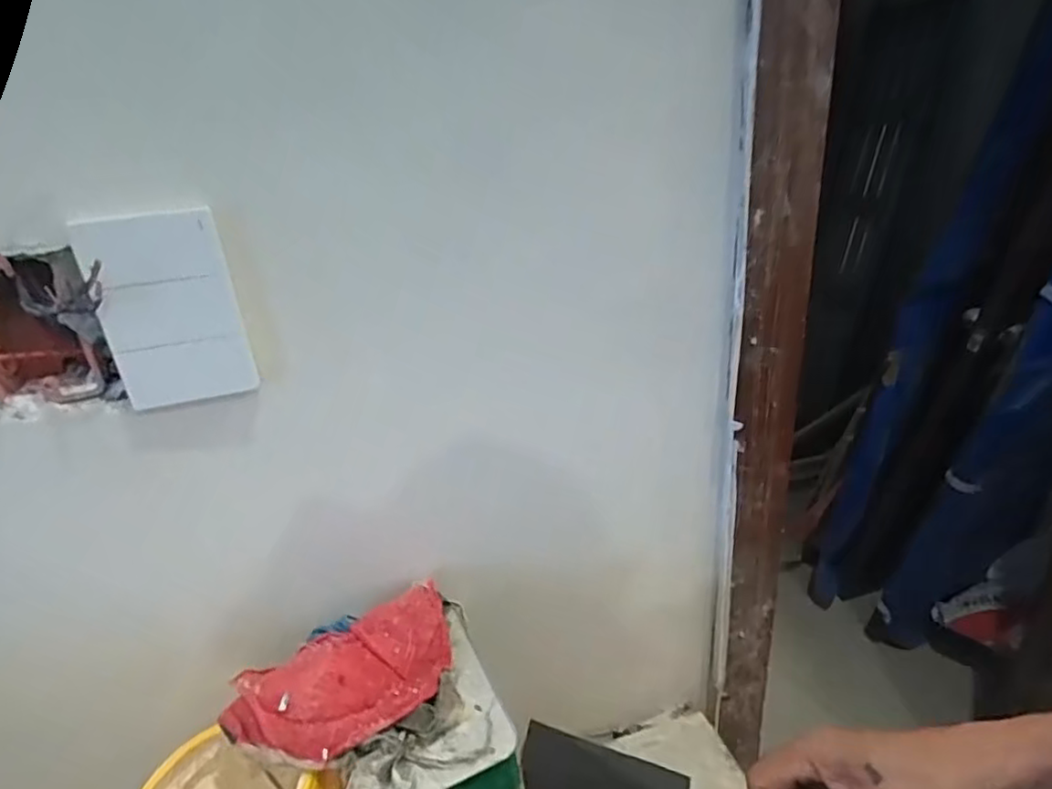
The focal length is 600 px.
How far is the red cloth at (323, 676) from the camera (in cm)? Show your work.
Edge pixels: (226, 736), (448, 623)
Real size ≈ 18.1 cm
Size in pixels = √((448 - 226)² + (736 - 623)²) = 249 px
Depth = focal length × real size / size in pixels = 600 × 18.1 / 249 = 43.6 cm
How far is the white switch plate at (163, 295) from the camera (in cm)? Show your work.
Edge pixels: (137, 213), (191, 402)
Real size ≈ 12.3 cm
Size in pixels = √((191 - 137)² + (402 - 213)²) = 197 px
Depth = focal length × real size / size in pixels = 600 × 12.3 / 197 = 37.5 cm
